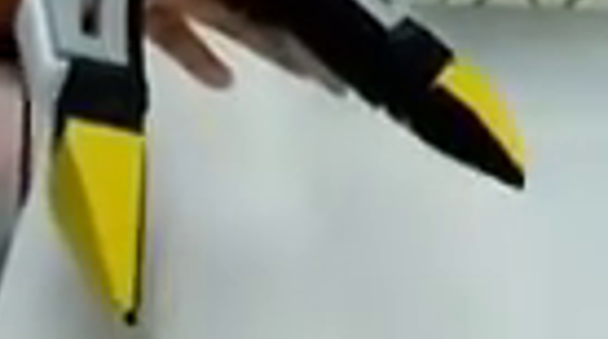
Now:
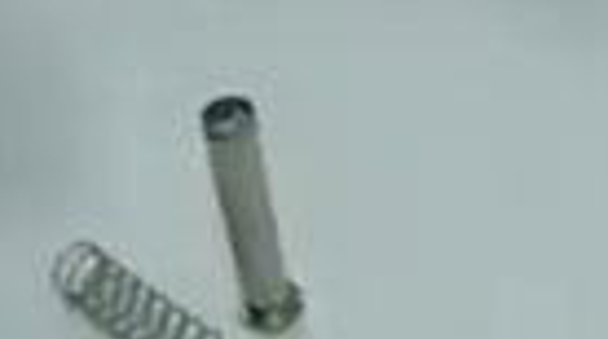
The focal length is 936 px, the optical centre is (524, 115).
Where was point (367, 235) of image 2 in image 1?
out of view
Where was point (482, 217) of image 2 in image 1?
out of view
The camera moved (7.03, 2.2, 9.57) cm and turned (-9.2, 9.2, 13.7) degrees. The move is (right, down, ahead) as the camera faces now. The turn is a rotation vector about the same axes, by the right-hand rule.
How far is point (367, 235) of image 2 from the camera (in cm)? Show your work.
In image 1: out of view, so can't triangulate
Estimated depth: about 24.2 cm
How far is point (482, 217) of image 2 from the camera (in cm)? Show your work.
In image 1: out of view, so can't triangulate
Estimated depth: about 25.0 cm
